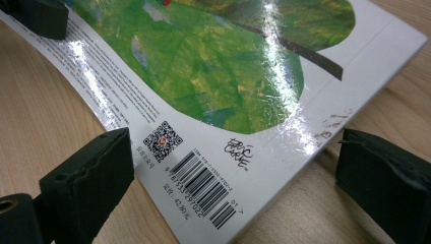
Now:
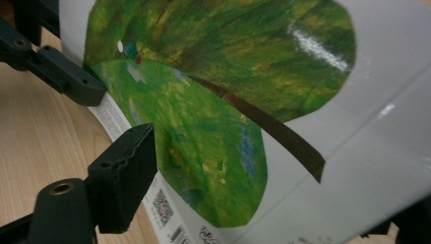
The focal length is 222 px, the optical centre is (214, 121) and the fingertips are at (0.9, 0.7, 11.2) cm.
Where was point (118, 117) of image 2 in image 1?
[101, 55]
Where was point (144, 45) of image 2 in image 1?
out of view
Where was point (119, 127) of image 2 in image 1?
[98, 67]
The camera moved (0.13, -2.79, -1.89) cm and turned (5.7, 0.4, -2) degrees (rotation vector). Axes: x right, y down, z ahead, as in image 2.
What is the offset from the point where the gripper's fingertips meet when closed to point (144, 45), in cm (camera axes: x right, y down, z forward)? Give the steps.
Match in image 1: out of view, so can't triangulate
Depth ≈ 10.2 cm
Right of the camera = (x - centre x) × depth / focal length = (144 - 214) × 10.2 / 222 = -3.2 cm
Down from the camera = (y - centre y) × depth / focal length = (45 - 121) × 10.2 / 222 = -3.5 cm
Offset = (right, down, depth) - fingertips = (-3.2, -3.5, 10.2) - (0.9, 0.7, 11.2) = (-4.1, -4.2, -1.0) cm
If I closed now, would that point be between the fingertips? no
